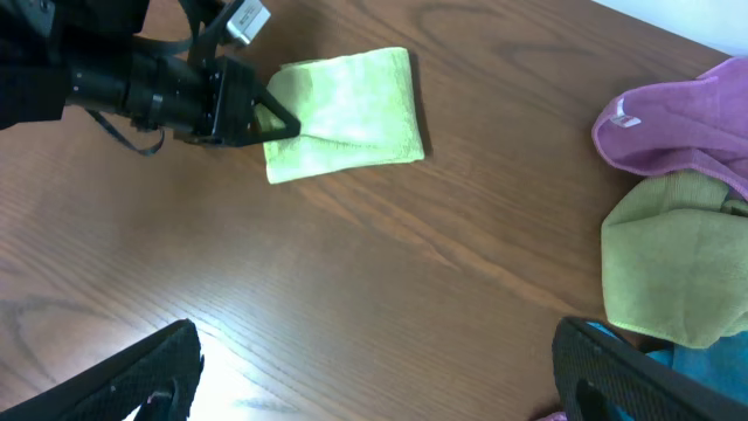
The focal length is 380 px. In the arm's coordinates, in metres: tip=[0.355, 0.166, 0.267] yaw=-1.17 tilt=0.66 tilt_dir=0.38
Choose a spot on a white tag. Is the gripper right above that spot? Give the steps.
White tag: at (622, 121)
Going straight down, the gripper lands at: (365, 310)
Gap right in the image ≈ 0.261 m
Gap up in the image ≈ 0.190 m
Image right, in the arm's axes = (cos(yaw), sin(yaw)) = (cos(-1.17), sin(-1.17)) = (0.390, -0.921)
Image up, in the arm's axes = (-sin(yaw), cos(yaw)) = (0.921, 0.390)
Move = gap right × image right + gap up × image up = 0.261 × (0.390, -0.921) + 0.190 × (0.921, 0.390) = (0.277, -0.166) m
Goal = tip + move = (0.355, 0.166) + (0.277, -0.166) = (0.632, 0.000) m
Distance to move = √(0.277² + (-0.166)²) = 0.323 m
Lined up (within 0.02 m)? 0.323 ≥ 0.02, so no
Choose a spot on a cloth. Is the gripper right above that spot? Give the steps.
Cloth: at (346, 94)
Going straight down, the gripper lands at: (365, 310)
Gap right in the image ≈ -0.022 m
Gap up in the image ≈ 0.214 m
Image right, in the arm's axes = (cos(yaw), sin(yaw)) = (cos(-1.17), sin(-1.17)) = (0.390, -0.921)
Image up, in the arm's axes = (-sin(yaw), cos(yaw)) = (0.921, 0.390)
Move = gap right × image right + gap up × image up = -0.022 × (0.390, -0.921) + 0.214 × (0.921, 0.390) = (0.189, 0.104) m
Goal = tip + move = (0.355, 0.166) + (0.189, 0.104) = (0.544, 0.270) m
Distance to move = √(0.189² + 0.104²) = 0.216 m
Lined up (within 0.02 m)? 0.216 ≥ 0.02, so no
